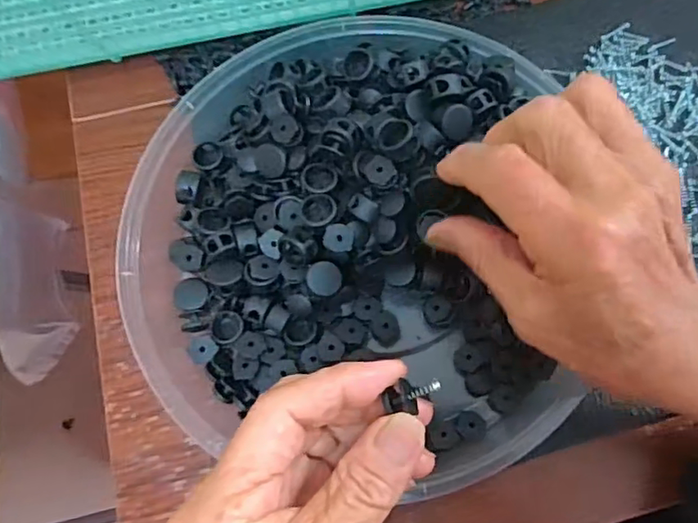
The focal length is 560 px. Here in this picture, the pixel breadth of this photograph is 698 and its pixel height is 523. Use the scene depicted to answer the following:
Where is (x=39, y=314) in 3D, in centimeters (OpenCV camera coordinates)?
(-17.8, 3.2, 36.5)

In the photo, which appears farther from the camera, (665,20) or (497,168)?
(665,20)

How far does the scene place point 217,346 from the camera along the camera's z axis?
0.930ft

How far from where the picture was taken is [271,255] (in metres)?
0.277

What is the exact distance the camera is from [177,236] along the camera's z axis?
0.298m

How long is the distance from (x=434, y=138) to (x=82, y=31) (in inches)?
8.02

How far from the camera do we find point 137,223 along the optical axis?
283mm

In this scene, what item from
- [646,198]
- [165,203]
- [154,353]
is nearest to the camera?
[646,198]

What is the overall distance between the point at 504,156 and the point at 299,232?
0.362 ft

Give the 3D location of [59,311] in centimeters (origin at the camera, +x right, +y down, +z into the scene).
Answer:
(-17.4, 3.2, 38.0)

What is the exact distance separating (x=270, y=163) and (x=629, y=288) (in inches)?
7.10

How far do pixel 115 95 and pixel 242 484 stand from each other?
0.275 metres

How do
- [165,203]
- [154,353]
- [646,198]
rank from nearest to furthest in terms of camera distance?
1. [646,198]
2. [154,353]
3. [165,203]

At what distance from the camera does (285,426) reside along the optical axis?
181 mm

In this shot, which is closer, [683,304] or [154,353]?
[683,304]

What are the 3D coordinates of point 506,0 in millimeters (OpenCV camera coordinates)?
(101, -164, 346)

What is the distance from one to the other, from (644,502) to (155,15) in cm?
36.2

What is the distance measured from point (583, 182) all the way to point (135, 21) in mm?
264

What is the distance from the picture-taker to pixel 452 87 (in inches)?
10.13

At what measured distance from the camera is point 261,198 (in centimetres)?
28.6

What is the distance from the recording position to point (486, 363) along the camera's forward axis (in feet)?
0.860

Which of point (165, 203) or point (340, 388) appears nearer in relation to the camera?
point (340, 388)

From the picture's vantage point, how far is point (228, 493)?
172 mm
